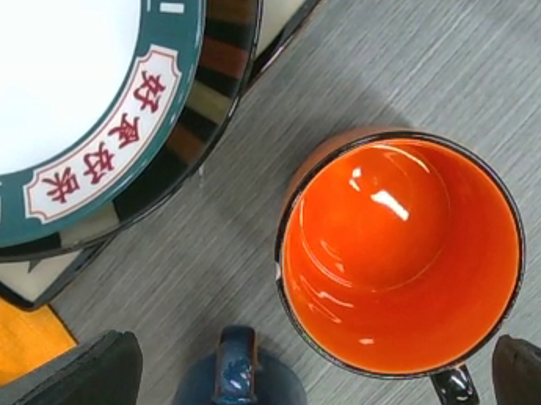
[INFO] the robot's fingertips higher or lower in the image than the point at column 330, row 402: Higher
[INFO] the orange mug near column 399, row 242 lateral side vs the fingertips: Right
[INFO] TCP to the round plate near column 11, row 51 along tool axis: 13.8 cm
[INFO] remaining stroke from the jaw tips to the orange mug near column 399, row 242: 11.6 cm
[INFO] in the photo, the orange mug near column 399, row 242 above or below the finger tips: Above
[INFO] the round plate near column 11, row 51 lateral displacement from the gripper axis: 12.0 cm left
